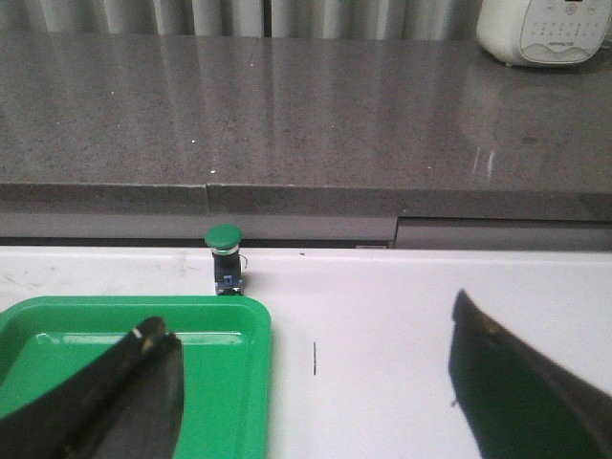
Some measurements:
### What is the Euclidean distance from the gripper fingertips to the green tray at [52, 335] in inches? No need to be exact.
17 inches.

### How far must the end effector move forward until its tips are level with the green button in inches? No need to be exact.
14 inches.

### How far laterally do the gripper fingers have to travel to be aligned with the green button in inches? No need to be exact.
Left 3 inches.

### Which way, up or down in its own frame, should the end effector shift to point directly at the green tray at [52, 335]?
Down.

